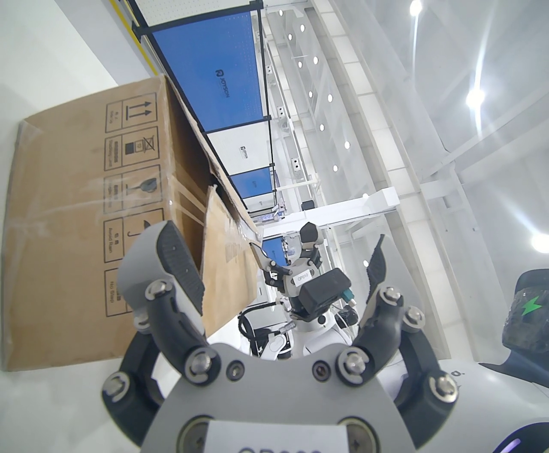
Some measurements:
(1) Report the depth value at the spot at <401, 65>. Report lengths in feet. Round it.
Solution: 15 feet
(2) Which one's nearer, the spot at <351, 250> or the spot at <151, 71>?
Solution: the spot at <151, 71>
(3) The spot at <416, 158> further away than the spot at <305, 96>? True or false?
Solution: false
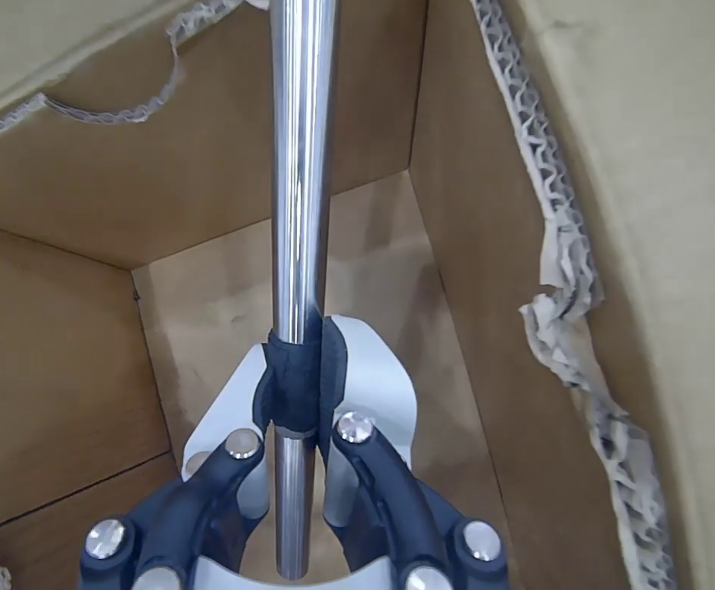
(4) Which one's nearer, the spot at <441, 216> or the spot at <129, 51>?
Solution: the spot at <129, 51>
(5) The spot at <298, 189> further away than the spot at <29, 351>? True or false?
Solution: false
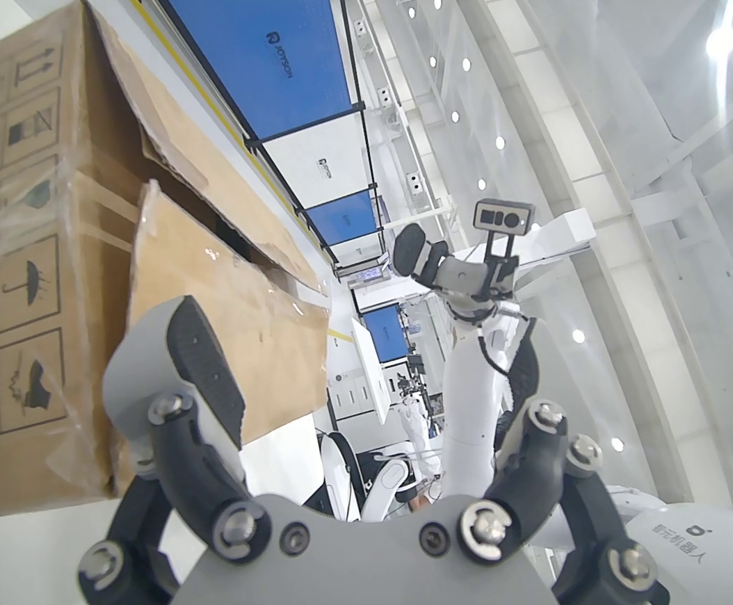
(6) Which one's nearer, the spot at <482, 125> or the spot at <671, 318>?
Solution: the spot at <671, 318>
(7) The spot at <17, 371> further away than the spot at <730, 317>? True or false?
Solution: false
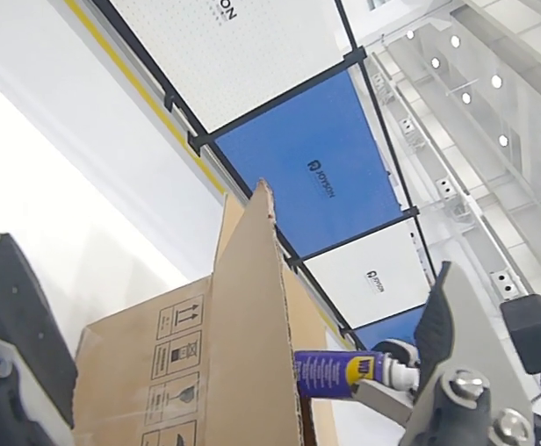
(8) Which one's nearer, the spot at <404, 190> or the spot at <134, 183>?
Solution: the spot at <134, 183>
(9) The spot at <85, 79> further away than the spot at <239, 99>? True or false?
Solution: false
